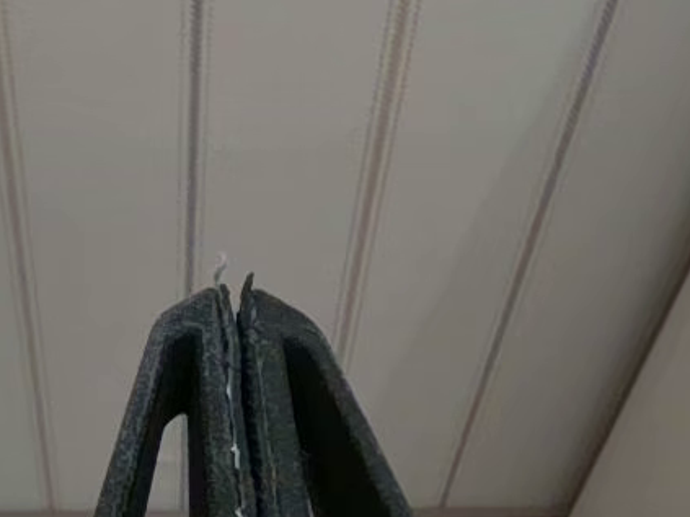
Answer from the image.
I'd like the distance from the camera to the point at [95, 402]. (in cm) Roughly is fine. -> 89 centimeters or so.
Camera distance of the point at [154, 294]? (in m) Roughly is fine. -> It's 0.82 meters away.
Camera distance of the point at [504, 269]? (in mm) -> 841 millimeters from the camera.
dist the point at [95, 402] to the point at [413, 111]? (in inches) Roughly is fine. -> Approximately 14 inches.
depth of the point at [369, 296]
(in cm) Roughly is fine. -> 84 centimeters.
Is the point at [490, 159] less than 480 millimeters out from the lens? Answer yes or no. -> No.
